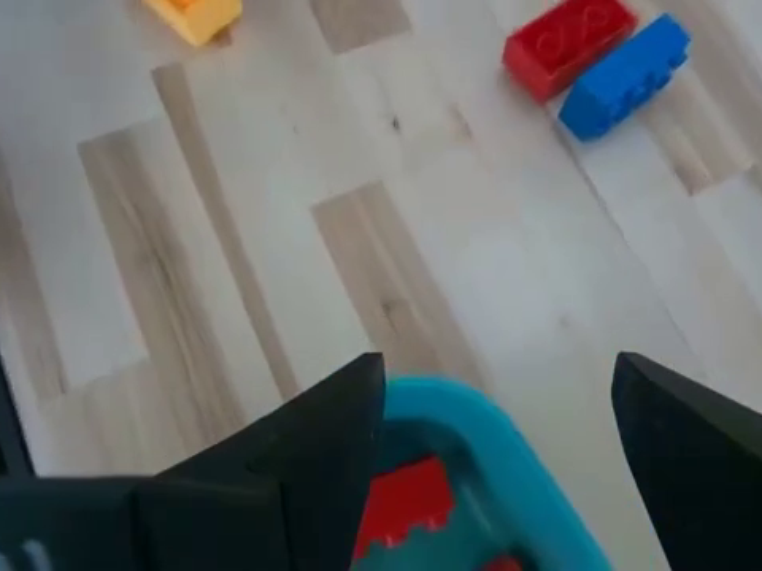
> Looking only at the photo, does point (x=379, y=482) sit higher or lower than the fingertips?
lower
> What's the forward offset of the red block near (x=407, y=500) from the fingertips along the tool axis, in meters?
0.052 meters
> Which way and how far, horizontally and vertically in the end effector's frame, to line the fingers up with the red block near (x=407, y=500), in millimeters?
27 millimeters to the left / 82 millimeters down
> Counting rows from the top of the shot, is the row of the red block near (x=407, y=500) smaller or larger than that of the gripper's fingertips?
larger
